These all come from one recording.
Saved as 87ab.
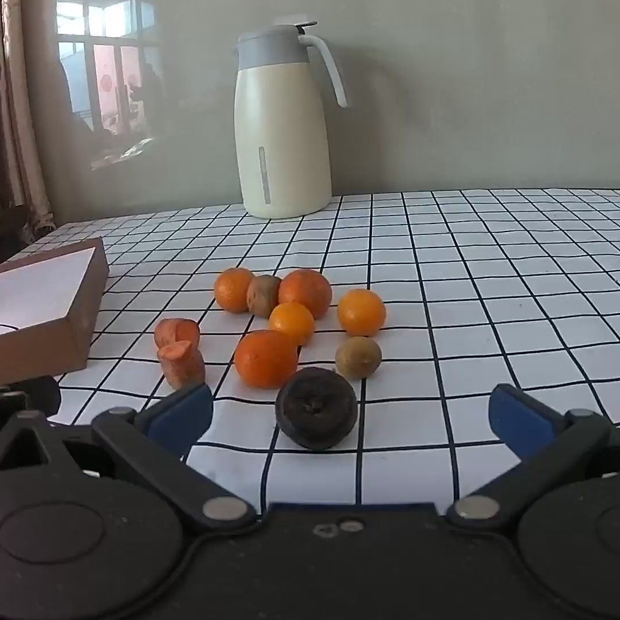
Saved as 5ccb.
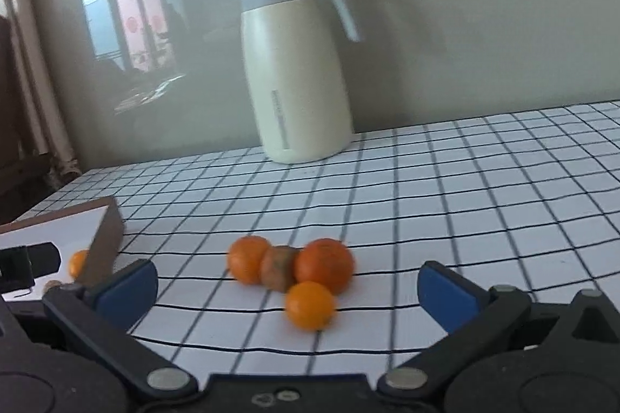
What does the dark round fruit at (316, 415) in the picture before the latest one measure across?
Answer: I'd estimate 4.2 cm.
